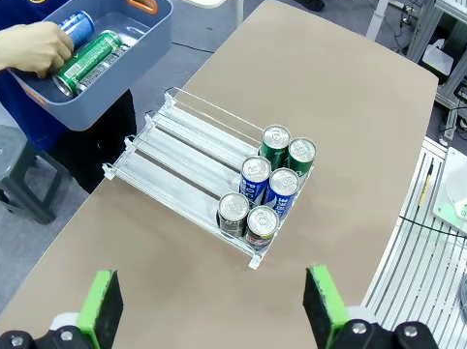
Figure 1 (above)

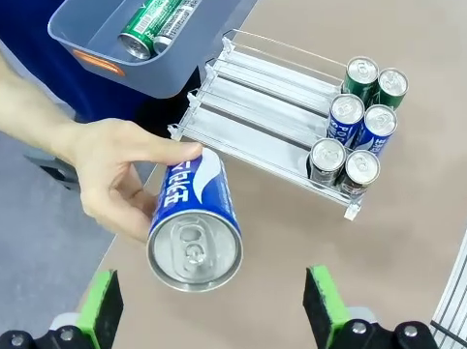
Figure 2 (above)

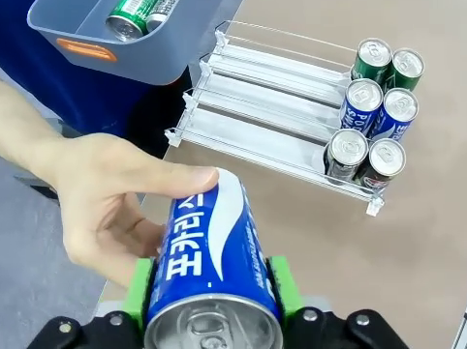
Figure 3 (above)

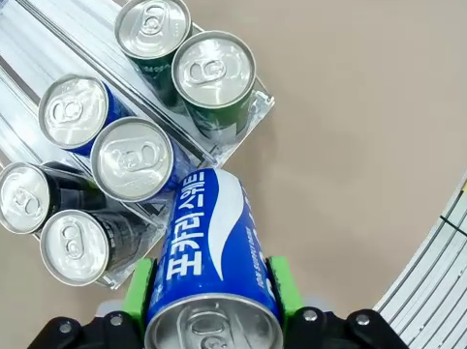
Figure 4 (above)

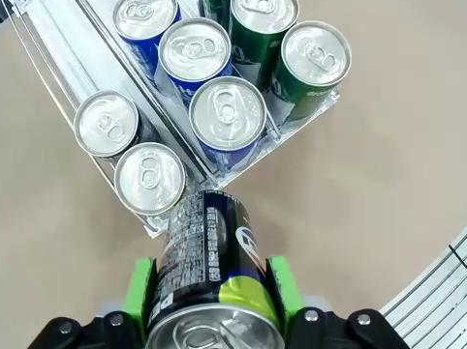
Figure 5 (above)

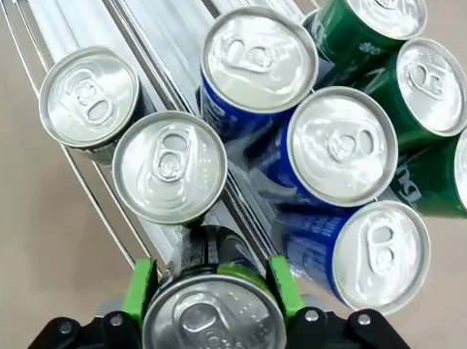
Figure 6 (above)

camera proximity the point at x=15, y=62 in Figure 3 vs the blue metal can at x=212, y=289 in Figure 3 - The blue metal can at x=212, y=289 in Figure 3
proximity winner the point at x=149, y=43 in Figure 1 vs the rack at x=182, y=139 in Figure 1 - The point at x=149, y=43 in Figure 1
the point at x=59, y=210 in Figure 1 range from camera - 161.6 centimeters
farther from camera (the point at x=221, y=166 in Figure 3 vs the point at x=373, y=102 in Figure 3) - The point at x=221, y=166 in Figure 3
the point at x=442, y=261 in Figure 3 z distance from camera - 49.4 centimeters
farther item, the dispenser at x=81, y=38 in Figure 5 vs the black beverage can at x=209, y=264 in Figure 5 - The dispenser
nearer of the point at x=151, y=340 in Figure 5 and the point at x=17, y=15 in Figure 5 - The point at x=151, y=340 in Figure 5
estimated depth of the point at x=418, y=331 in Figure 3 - 47.0 centimeters
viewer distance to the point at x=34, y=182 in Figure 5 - 36.7 centimeters
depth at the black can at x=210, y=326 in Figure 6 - 10.8 centimeters
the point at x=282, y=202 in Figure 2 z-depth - 61.7 centimeters
